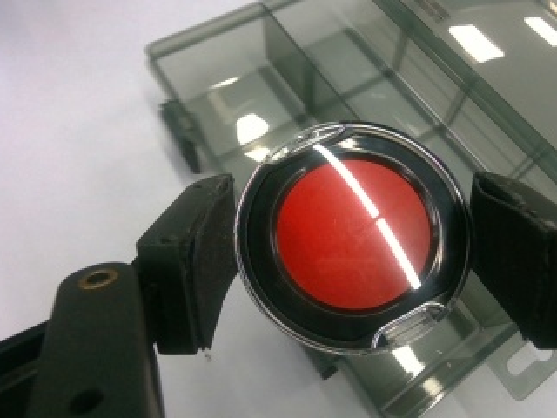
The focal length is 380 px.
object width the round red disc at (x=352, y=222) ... 1.4 in
